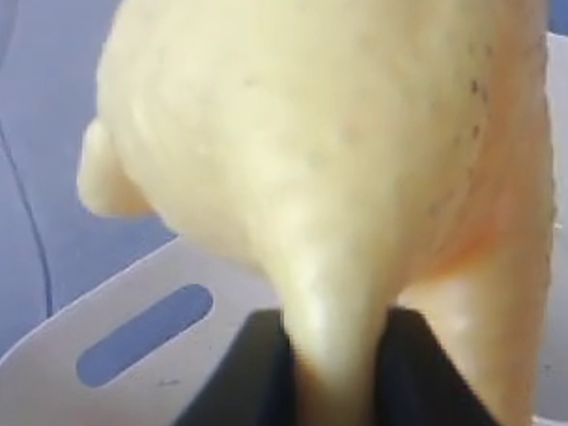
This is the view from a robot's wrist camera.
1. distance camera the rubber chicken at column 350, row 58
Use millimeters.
I'd estimate 109 millimeters.
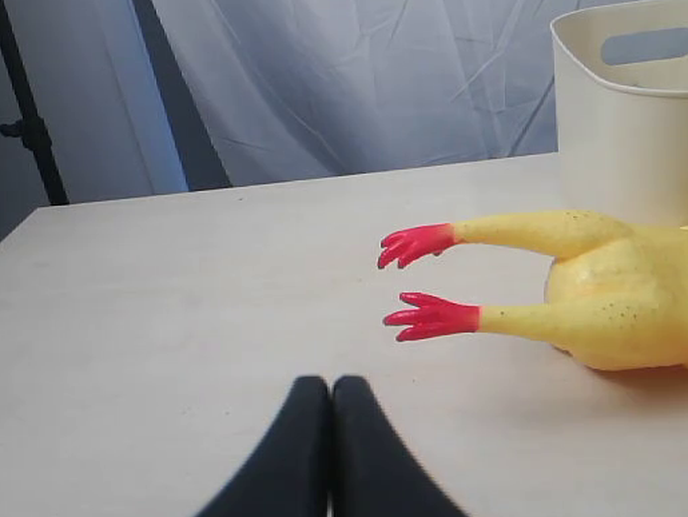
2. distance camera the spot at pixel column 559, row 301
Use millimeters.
I'd estimate 367 millimeters.
